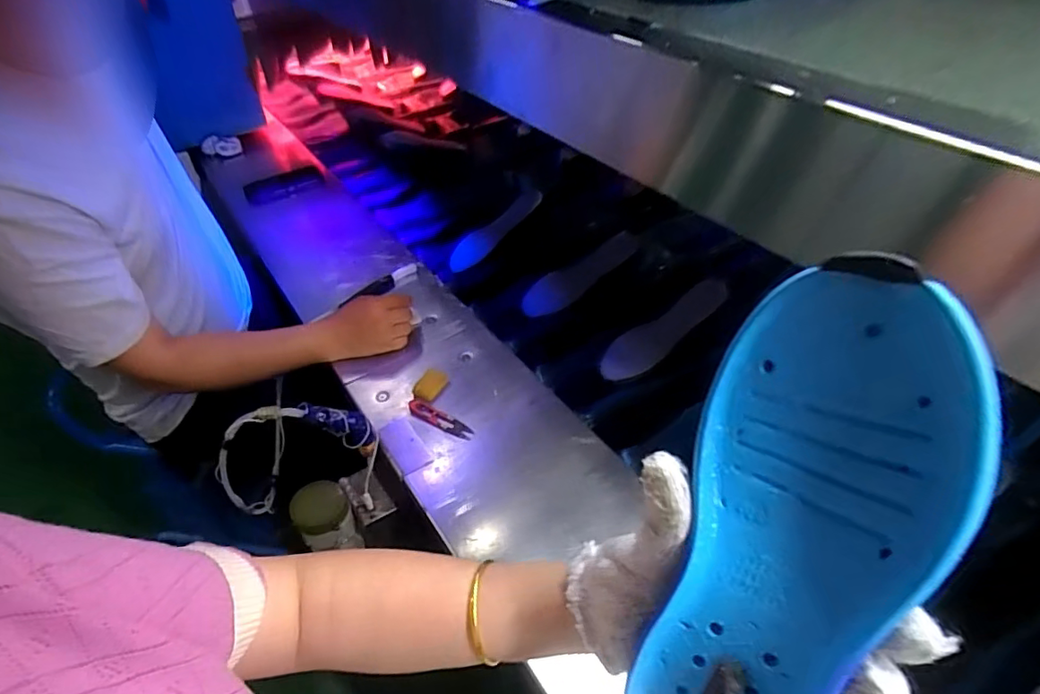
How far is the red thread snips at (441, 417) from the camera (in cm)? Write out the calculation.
Endpoints: (408, 402), (471, 438)
True size ~ 9.8 cm
Size in the image = sqrt((471 - 408)**2 + (438 - 402)**2) = 73 px
Focal length ~ 550 px
Depth = focal length * true size / size in the image = 550 * 9.8 / 73 = 73.8 cm
